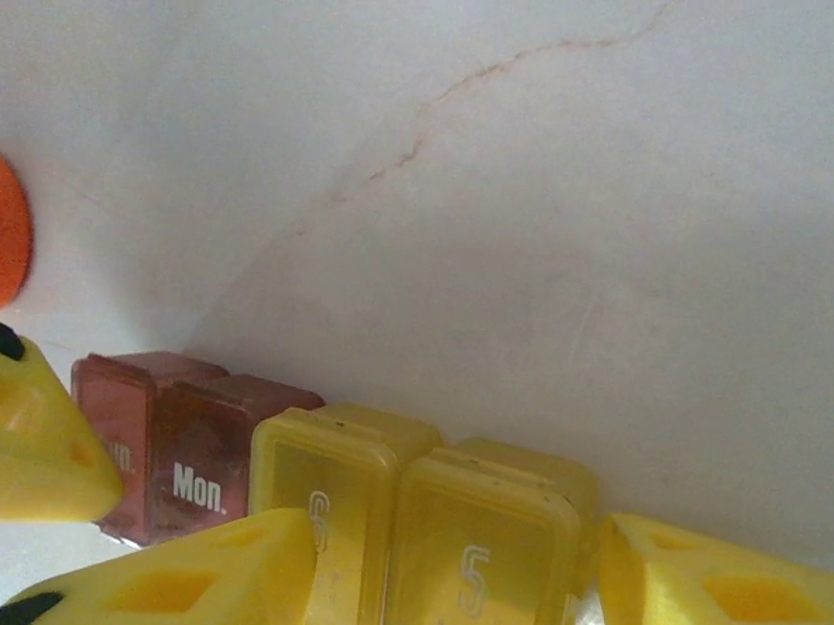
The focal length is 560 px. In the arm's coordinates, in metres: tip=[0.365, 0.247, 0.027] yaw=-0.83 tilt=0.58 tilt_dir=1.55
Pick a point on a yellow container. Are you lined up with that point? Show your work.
Yellow container: pixel (480, 579)
Going straight down, the gripper lands at: (456, 536)
Gap right in the picture ≈ 0.009 m
Gap up in the picture ≈ -0.001 m
Picture right, in the arm's axes = (cos(yaw), sin(yaw)) = (cos(-0.83), sin(-0.83)) = (0.675, -0.738)
Picture up, in the arm's axes = (-sin(yaw), cos(yaw)) = (0.738, 0.675)
Move = gap right × picture right + gap up × picture up = 0.009 × (0.675, -0.738) + (-0.001) × (0.738, 0.675) = (0.005, -0.007) m
Target = tip + move = (0.365, 0.247) + (0.005, -0.007) = (0.370, 0.240) m
Distance to move = √(0.005² + (-0.007)²) = 0.009 m
Lined up (within 0.02 m)? 0.009 < 0.02, so yes
